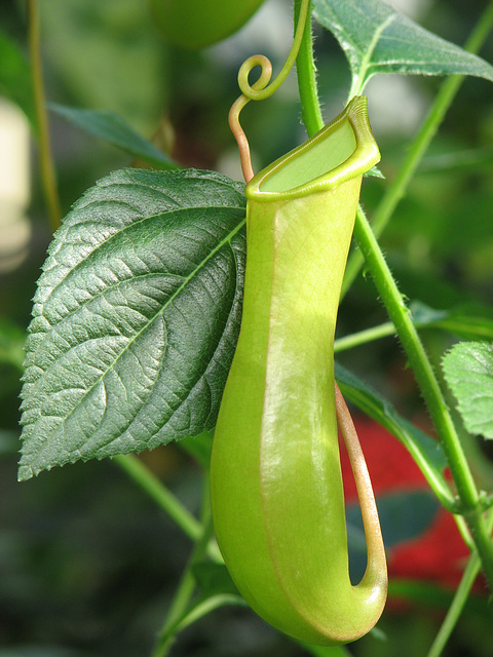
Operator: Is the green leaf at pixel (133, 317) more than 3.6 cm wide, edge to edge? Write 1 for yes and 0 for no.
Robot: 1
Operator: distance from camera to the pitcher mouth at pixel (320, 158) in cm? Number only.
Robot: 29.0
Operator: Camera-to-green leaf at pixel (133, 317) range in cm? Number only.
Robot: 28.0
